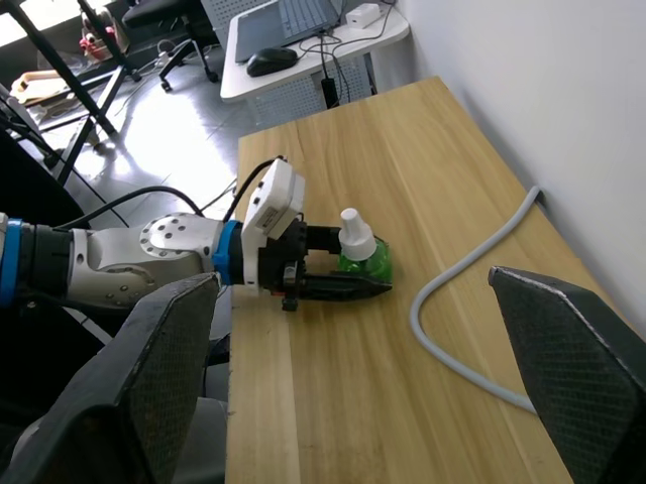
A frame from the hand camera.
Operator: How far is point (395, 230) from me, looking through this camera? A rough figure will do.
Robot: 0.39 m
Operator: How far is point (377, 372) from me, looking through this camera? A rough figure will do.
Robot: 0.31 m
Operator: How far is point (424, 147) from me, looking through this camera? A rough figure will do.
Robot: 0.47 m
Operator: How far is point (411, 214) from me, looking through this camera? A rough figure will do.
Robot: 0.40 m
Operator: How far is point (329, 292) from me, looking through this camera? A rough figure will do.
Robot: 0.33 m
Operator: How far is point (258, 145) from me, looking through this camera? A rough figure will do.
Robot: 0.57 m
